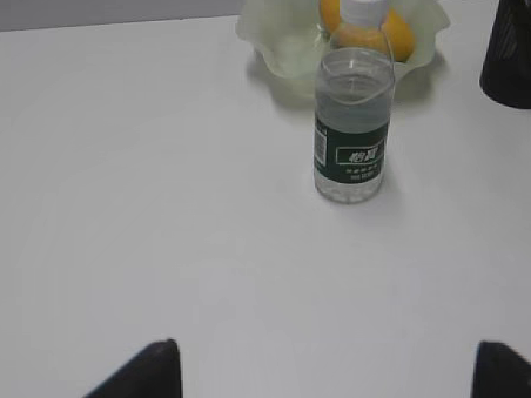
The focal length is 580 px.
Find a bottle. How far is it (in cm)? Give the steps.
Pixel: (354, 89)
Edges: (316, 85), (392, 96)
Size in the image = sqrt((392 - 316)**2 + (96 - 85)**2) = 77 px
Real size ~ 5.5 cm
Distance = focal length * real size / size in the image = 580 * 5.5 / 77 = 41.4 cm
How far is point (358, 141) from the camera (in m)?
0.430
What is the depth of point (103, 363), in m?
0.382
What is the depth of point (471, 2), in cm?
70.4
